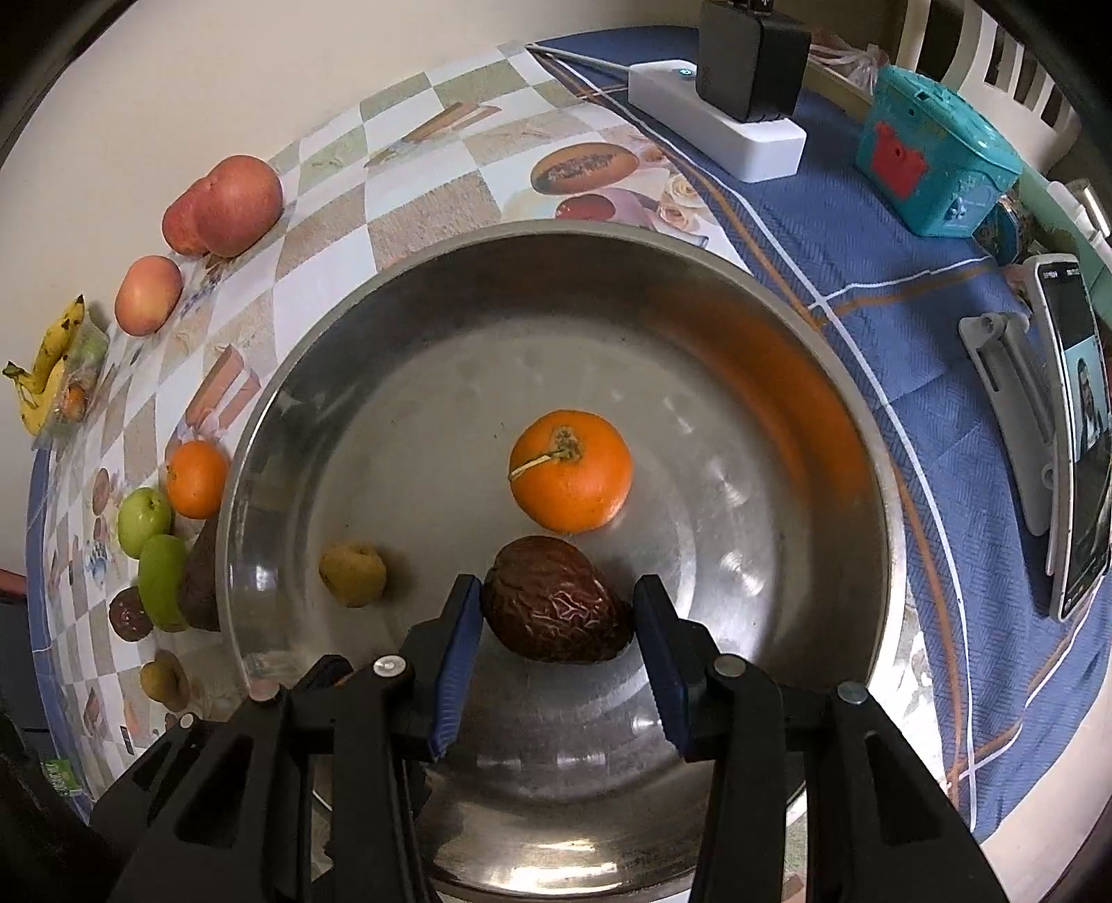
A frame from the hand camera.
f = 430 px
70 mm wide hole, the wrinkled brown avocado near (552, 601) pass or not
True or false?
true
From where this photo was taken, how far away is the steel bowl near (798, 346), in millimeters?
110 mm
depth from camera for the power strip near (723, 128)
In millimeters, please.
147 mm
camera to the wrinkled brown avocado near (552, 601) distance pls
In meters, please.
0.107 m
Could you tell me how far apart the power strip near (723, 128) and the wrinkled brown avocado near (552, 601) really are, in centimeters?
22.7 cm
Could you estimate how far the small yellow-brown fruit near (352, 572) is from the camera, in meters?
0.129 m
